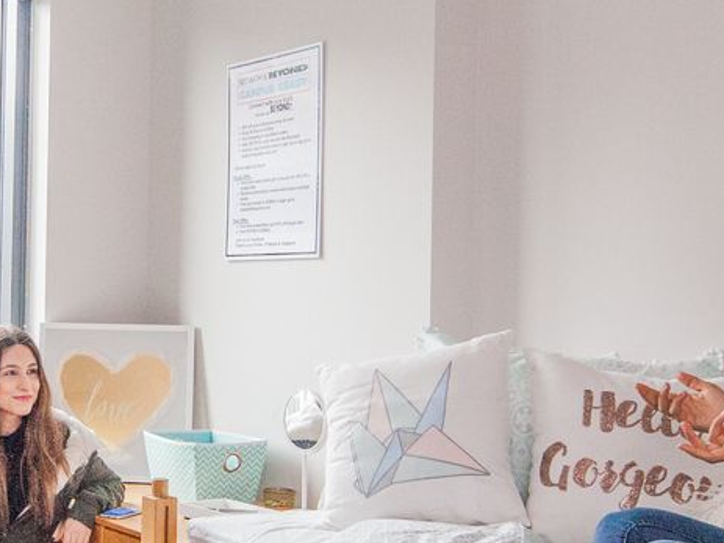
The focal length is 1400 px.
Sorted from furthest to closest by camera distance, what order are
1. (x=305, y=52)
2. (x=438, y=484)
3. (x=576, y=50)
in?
(x=305, y=52) > (x=576, y=50) > (x=438, y=484)

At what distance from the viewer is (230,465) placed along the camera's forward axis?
3.75 m

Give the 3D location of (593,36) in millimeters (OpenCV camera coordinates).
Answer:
(525, -530, 3179)

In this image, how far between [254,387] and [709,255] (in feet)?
5.43

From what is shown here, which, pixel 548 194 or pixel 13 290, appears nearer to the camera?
pixel 548 194

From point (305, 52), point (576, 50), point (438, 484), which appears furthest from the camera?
point (305, 52)

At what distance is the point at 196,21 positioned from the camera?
4441 mm

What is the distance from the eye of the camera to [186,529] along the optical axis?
296 centimetres

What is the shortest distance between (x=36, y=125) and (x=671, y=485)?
2692 millimetres

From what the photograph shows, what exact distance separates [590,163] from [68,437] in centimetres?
142

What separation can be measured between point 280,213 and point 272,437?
0.64 metres

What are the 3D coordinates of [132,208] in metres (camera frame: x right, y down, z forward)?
(-0.76, -0.20, 4.67)

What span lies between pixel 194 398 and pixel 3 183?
0.95 m

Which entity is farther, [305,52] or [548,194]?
[305,52]

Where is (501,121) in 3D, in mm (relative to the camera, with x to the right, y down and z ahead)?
(342, -367, 3442)

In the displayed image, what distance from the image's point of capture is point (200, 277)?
438 cm

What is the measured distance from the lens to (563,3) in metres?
3.27

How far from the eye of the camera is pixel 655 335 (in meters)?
2.98

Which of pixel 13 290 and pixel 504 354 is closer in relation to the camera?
pixel 504 354

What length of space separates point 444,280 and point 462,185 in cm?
24

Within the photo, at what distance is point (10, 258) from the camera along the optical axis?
15.0ft

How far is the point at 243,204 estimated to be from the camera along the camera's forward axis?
13.7 feet

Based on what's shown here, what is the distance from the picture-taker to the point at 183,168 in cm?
449
